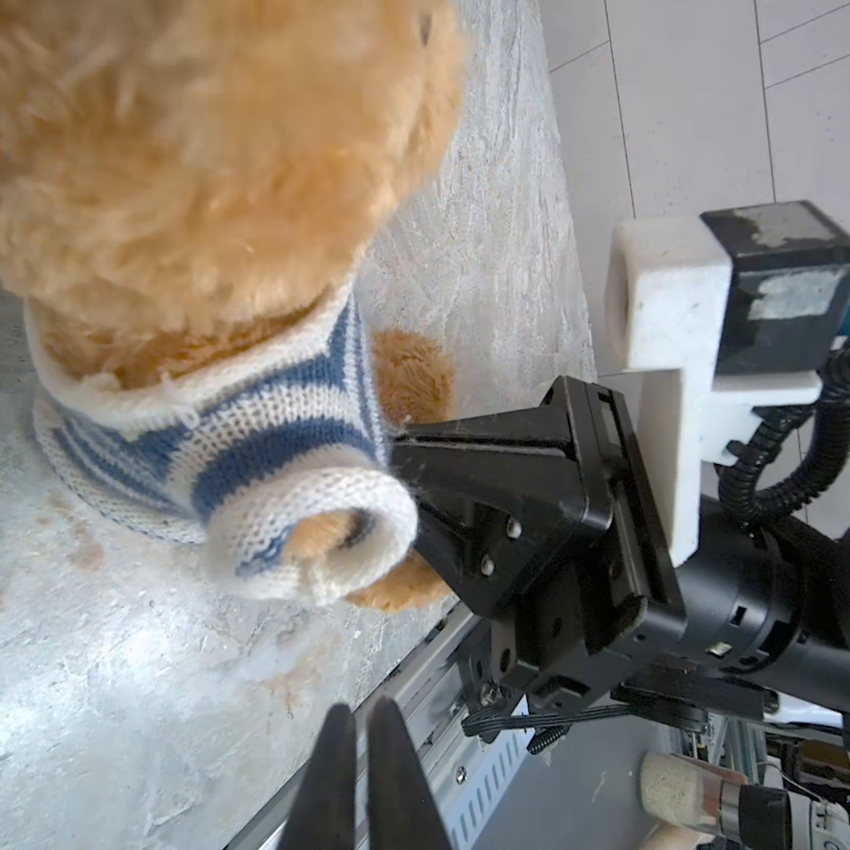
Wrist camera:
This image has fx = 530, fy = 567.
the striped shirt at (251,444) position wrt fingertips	2 cm left, 4 cm up and 2 cm forward
